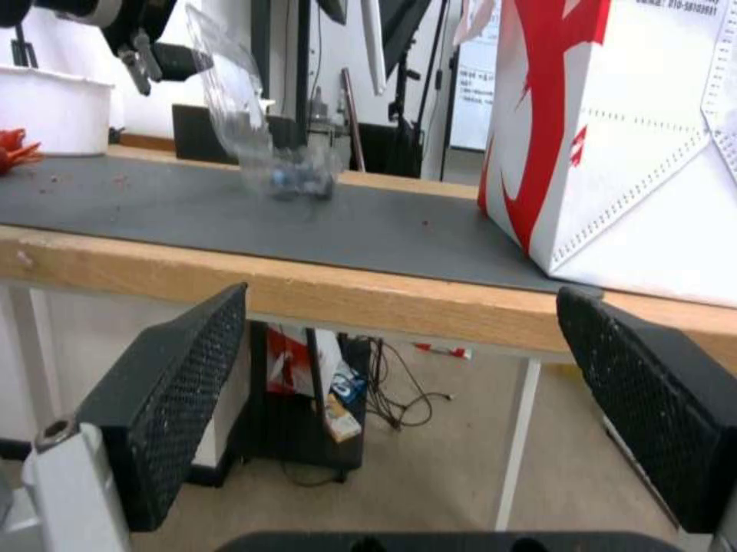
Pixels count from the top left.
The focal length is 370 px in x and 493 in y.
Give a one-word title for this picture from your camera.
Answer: Tabletop
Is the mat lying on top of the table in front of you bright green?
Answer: No, the mat on the table is dark grey.
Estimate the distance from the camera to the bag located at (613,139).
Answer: Its depth is about 10.9 in.
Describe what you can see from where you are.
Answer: I'm facing the edge of a wood-edged table covered with a dark mat, with my two black gripper fingers in the foreground. On the table are a white paper bag with red markings on the right, a clear plastic container near the middle, and a white tub and something reddish on the left. Underneath, there are tangled black cables and assorted items on the floor.
